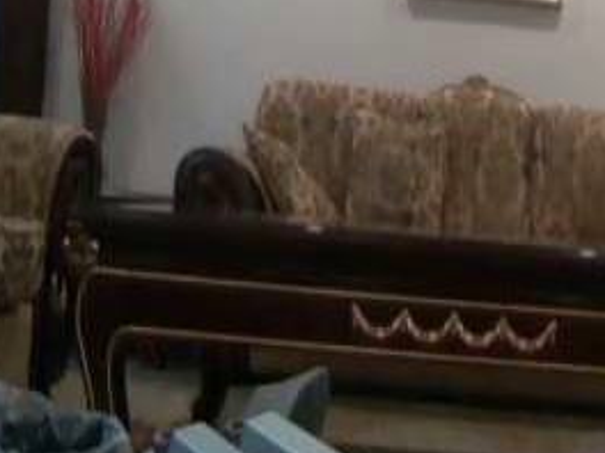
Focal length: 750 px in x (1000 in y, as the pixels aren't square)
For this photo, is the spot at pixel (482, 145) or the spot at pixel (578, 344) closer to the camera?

the spot at pixel (578, 344)

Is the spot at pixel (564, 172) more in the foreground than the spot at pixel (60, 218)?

nope

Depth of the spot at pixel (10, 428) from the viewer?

1.33 m

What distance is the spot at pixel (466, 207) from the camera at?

3.27 m

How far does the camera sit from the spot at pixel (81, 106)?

3.79 m

